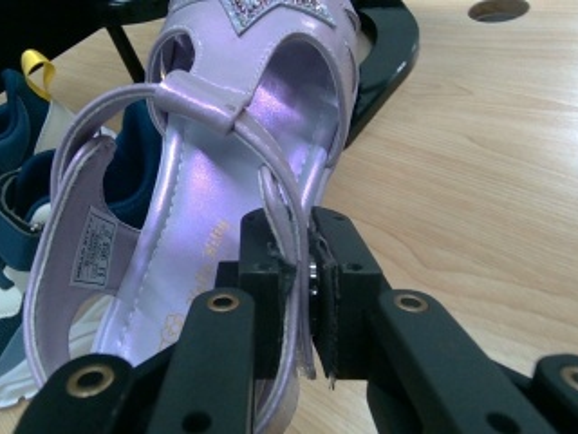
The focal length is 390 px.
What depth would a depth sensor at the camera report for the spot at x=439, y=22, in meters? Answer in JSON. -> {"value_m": 0.385}
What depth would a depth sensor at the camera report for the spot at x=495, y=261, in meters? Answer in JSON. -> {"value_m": 0.216}
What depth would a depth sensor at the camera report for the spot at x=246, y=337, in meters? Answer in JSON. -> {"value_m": 0.062}
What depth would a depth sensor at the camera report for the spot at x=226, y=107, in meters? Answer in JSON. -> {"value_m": 0.079}
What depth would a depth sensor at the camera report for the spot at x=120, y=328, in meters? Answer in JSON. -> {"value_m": 0.094}
